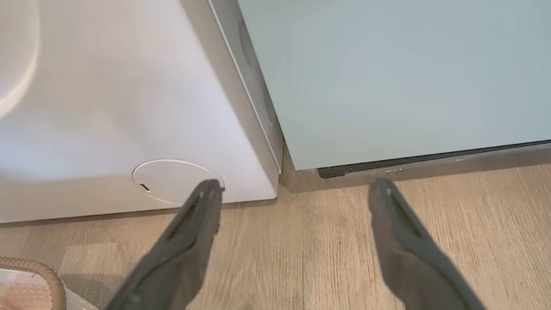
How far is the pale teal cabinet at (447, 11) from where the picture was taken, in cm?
25.2
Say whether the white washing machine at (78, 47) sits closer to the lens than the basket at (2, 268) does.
yes
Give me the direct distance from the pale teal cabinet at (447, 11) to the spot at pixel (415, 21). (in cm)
2.3
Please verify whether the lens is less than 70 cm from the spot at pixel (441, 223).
yes
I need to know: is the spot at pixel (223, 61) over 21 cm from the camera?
yes
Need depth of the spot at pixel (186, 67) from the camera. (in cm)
29.5
